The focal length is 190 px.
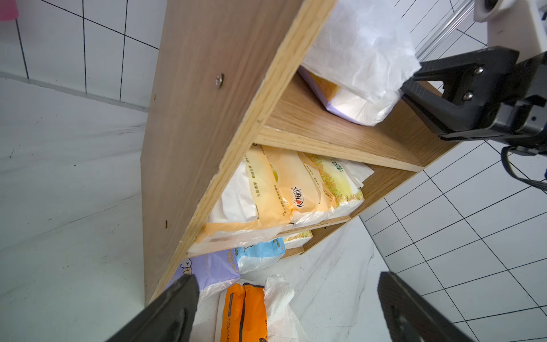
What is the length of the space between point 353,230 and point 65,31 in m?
0.860

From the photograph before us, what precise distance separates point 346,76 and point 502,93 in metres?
0.120

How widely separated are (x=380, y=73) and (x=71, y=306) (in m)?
0.400

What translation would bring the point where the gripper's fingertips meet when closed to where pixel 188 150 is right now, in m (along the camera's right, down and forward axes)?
(-0.069, -0.065, 0.049)

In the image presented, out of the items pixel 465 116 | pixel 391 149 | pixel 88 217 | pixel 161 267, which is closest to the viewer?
pixel 465 116

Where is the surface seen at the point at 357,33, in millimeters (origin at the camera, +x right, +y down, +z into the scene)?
(47, -78, 115)

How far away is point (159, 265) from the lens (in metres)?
0.204

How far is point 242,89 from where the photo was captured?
86 mm

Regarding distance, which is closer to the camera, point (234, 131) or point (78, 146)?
point (234, 131)

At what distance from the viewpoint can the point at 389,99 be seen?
16.6cm

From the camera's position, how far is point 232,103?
0.302 feet

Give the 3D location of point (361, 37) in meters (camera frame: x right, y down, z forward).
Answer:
(0.050, -0.076, 0.116)

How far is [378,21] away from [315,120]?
0.070 m

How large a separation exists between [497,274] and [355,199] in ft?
1.806

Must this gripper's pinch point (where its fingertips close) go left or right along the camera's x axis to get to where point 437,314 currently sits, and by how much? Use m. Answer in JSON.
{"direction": "right", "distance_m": 0.052}

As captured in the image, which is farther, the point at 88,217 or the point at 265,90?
the point at 88,217

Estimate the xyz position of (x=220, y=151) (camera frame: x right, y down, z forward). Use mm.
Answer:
(-31, -10, 101)

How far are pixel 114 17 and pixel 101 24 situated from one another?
0.096ft

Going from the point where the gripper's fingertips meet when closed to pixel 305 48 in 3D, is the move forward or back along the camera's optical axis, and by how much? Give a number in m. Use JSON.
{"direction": "back", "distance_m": 0.023}

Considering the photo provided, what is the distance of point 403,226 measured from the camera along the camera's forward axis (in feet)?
2.275

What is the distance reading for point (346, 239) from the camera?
2.067 feet

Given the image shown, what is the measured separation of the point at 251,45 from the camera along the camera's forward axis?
3.21 inches

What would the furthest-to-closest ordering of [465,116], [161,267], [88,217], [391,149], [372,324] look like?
[372,324]
[88,217]
[391,149]
[161,267]
[465,116]

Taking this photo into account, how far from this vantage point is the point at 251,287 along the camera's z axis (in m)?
0.290

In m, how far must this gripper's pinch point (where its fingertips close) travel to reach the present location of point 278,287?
0.229

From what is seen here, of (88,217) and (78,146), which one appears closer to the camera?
(88,217)

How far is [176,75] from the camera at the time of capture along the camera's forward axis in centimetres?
18.2
